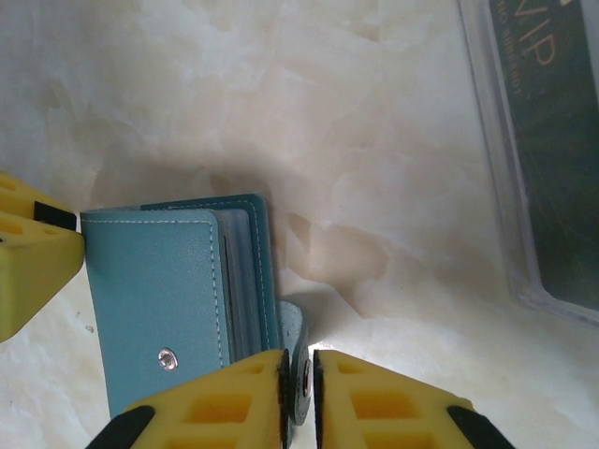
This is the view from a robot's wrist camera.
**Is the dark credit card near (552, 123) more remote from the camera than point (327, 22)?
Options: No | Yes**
No

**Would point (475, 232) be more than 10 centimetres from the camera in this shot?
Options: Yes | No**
Yes

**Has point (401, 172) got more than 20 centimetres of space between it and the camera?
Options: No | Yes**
No

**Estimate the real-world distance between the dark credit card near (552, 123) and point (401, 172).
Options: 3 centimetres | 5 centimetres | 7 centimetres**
5 centimetres

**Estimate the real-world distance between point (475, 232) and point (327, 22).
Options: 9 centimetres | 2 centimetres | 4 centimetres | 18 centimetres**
9 centimetres

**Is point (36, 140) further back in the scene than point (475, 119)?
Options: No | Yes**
Yes

